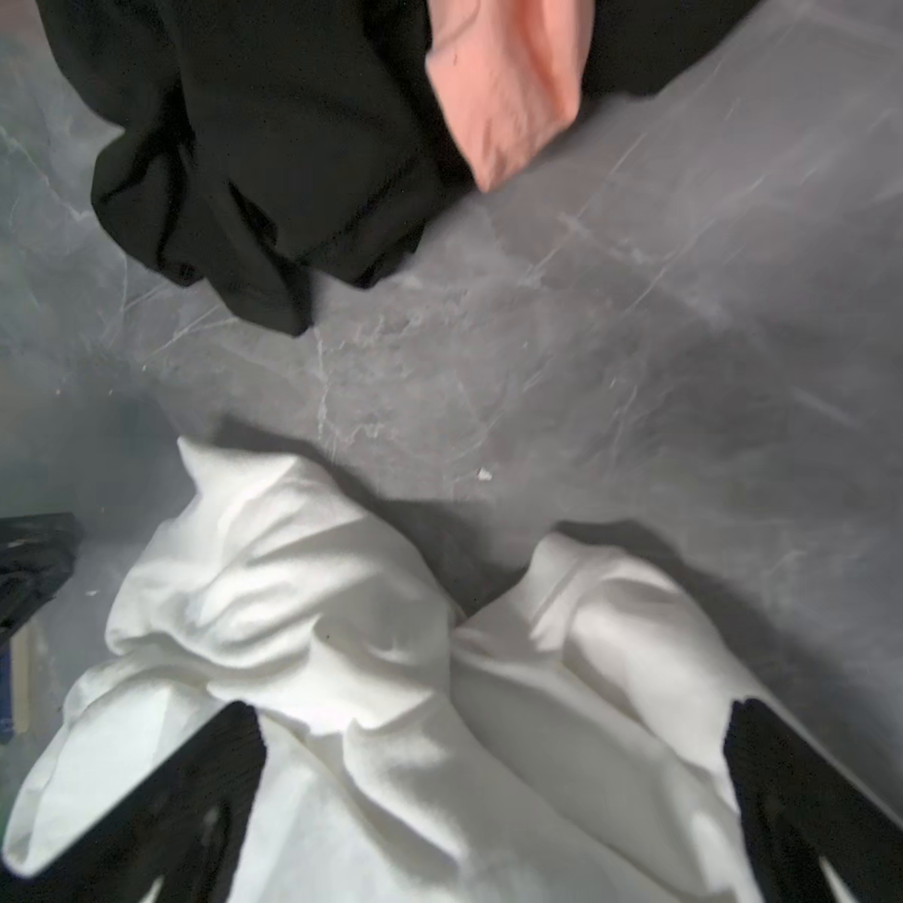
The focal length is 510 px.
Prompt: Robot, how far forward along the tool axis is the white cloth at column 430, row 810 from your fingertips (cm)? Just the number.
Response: 1.7

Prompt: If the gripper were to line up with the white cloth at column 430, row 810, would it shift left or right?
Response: left

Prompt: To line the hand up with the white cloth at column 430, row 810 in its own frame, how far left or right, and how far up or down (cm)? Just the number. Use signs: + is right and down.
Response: (-1.5, 5.7)

